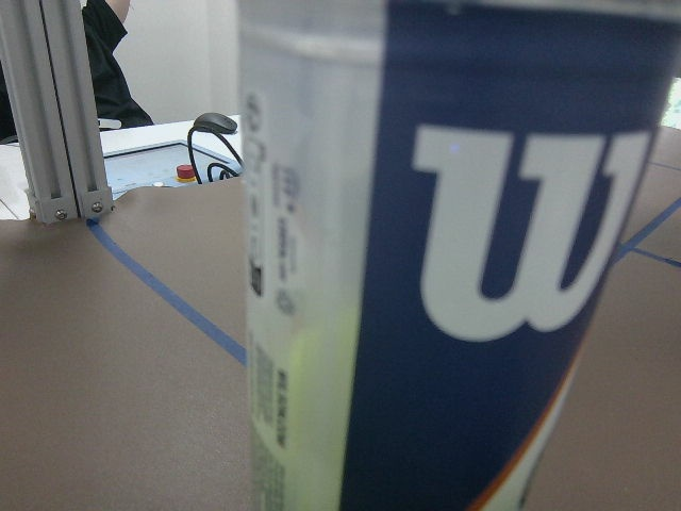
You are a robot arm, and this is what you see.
Behind the spot at pixel column 395, row 185, at a greater camera distance, sits the spot at pixel column 543, row 389, by 0.026 meters.
In camera coordinates, the spot at pixel column 399, row 122 has a depth of 0.109 meters.
distance from the spot at pixel column 543, row 389 to the spot at pixel column 134, row 260 is roughly 0.364 meters
Comparing the spot at pixel column 342, row 363 and the spot at pixel column 196, row 289, the more distant object is the spot at pixel column 196, row 289.
When the spot at pixel column 134, row 260 and the spot at pixel column 412, row 112 are compared by distance to the camera, the closer is the spot at pixel column 412, row 112.
The Euclidean distance from the spot at pixel column 412, row 112 to the spot at pixel column 395, row 185 measures 0.017 meters.
In the real scene, the spot at pixel column 399, row 122 and the spot at pixel column 196, row 289 are separated by 0.307 meters, point to point.
